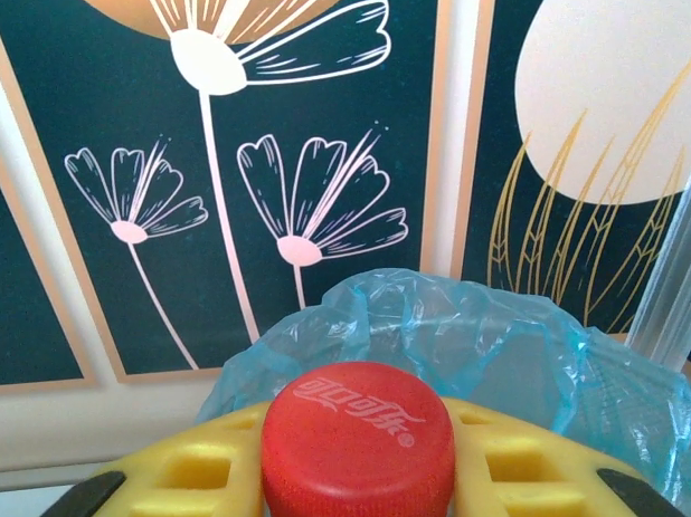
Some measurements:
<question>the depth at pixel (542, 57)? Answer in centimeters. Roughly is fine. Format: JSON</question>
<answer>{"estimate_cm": 34}</answer>
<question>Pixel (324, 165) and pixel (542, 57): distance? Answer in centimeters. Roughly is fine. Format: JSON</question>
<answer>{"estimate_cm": 19}</answer>
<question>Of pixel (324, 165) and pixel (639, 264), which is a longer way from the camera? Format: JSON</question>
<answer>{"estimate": "pixel (639, 264)"}</answer>
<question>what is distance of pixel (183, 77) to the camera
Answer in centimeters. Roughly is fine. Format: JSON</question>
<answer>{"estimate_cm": 33}</answer>
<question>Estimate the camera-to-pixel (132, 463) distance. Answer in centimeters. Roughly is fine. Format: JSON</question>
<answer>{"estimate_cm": 7}</answer>
